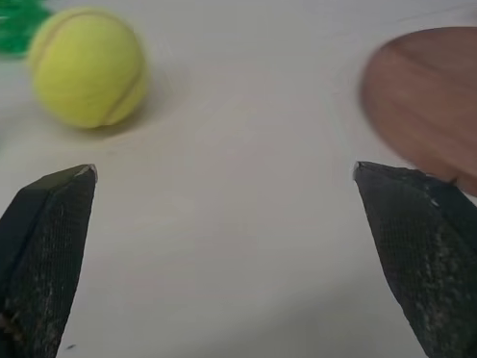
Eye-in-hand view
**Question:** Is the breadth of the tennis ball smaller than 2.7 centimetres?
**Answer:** nope

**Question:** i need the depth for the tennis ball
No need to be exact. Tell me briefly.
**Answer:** The camera is separated from the tennis ball by 18 centimetres.

